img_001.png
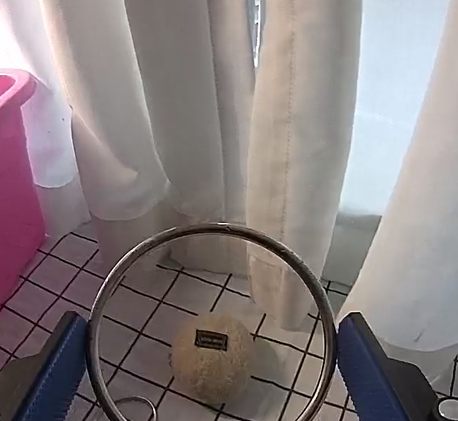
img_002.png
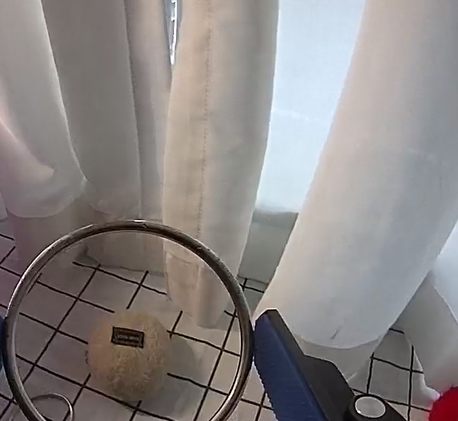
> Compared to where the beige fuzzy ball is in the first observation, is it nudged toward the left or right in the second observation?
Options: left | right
left
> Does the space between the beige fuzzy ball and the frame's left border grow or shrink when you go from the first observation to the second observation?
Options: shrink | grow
shrink
